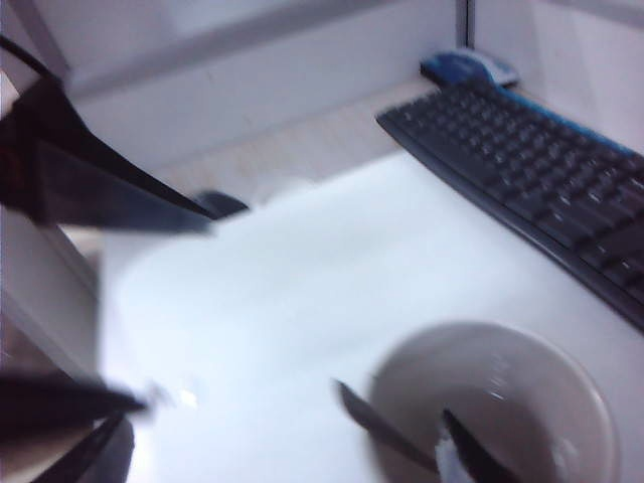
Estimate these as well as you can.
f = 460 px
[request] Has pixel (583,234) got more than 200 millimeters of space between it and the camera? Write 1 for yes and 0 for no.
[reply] 1
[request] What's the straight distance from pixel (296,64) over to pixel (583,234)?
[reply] 465 millimeters
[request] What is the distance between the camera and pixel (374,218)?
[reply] 432 millimeters
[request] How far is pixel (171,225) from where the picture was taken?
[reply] 187 millimeters
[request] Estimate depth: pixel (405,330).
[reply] 334 millimeters
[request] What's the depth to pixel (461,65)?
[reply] 681 millimeters
